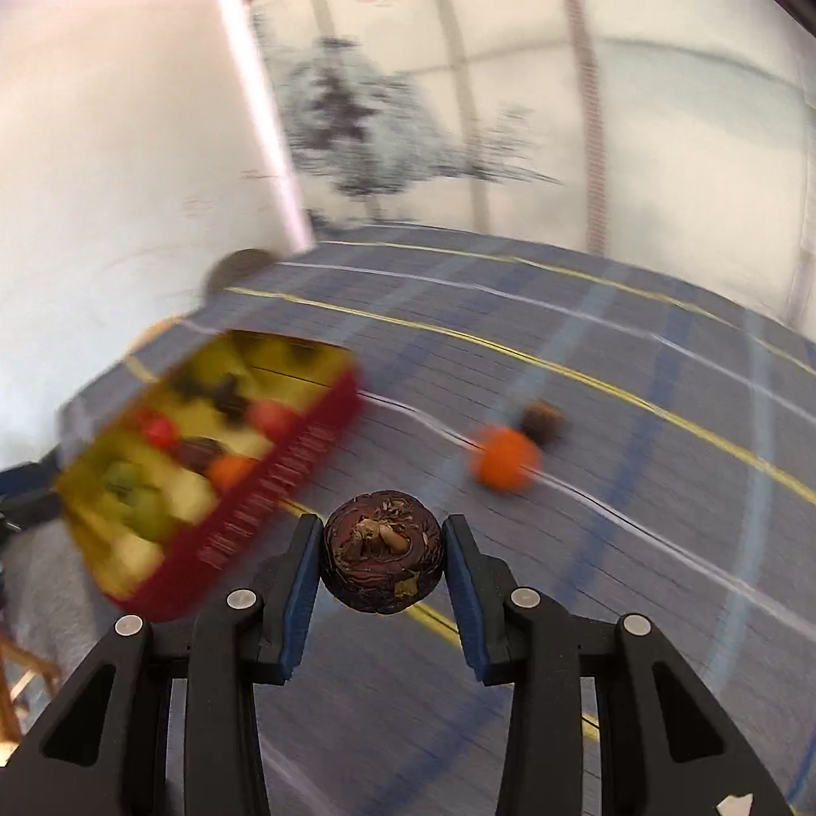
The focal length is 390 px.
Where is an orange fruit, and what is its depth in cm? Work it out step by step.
Pixel: (503, 457)
Edges: (500, 491), (514, 429)
Span in the image = sqrt((514 - 500)^2 + (491 - 429)^2) = 64 px
Actual span ≈ 3.7 cm
Distance = focal length * actual span / span in the image = 390 * 3.7 / 64 = 22.5 cm
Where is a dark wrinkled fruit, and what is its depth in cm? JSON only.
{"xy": [381, 550], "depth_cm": 10.4}
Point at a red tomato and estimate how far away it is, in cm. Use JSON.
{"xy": [155, 426], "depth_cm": 30.1}
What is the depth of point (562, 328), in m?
0.339
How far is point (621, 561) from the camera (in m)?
0.172
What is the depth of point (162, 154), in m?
1.149
